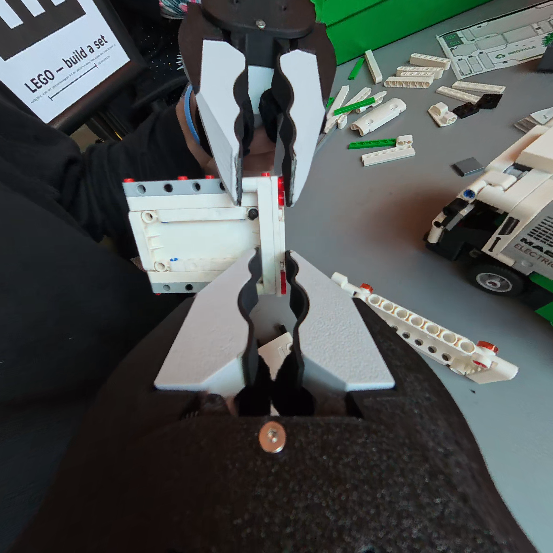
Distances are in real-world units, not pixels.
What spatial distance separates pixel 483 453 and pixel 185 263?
0.200 metres

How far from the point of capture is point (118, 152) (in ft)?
0.941

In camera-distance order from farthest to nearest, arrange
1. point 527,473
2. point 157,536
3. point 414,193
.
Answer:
point 414,193, point 527,473, point 157,536

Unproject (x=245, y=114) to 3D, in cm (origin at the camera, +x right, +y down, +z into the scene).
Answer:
(-2.2, -11.4, 16.3)

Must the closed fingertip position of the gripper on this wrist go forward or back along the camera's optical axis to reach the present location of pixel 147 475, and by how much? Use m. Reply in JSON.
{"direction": "back", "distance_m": 0.108}

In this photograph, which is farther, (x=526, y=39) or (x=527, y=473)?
(x=526, y=39)

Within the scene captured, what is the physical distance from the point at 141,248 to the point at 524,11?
516 millimetres

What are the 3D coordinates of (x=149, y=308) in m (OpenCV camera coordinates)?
(-0.148, 0.038, 0.271)

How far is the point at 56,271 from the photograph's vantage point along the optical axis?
197 millimetres

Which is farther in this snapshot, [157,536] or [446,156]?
[446,156]

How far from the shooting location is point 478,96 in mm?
246

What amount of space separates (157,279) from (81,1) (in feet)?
1.687

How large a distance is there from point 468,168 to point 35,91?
0.558m

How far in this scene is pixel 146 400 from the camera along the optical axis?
0.060m

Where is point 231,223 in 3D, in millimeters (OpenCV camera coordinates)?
(-27, -32, 140)

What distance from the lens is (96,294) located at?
0.726 ft

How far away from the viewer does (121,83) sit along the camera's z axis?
0.417 metres

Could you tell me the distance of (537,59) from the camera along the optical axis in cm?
24.3

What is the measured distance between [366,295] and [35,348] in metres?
0.233

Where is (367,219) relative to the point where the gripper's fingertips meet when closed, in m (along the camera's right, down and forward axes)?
(0.086, -0.038, 0.065)

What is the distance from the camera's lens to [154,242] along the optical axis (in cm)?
14.5

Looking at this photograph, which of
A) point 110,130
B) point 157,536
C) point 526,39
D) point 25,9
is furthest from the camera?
point 110,130

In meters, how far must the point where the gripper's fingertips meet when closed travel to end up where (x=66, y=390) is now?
0.184

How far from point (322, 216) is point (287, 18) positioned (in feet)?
0.462

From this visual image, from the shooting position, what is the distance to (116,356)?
0.215 metres

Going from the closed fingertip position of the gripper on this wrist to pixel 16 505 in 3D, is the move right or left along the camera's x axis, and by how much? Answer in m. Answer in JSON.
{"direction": "left", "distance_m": 0.141}

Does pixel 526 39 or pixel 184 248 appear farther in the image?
pixel 526 39
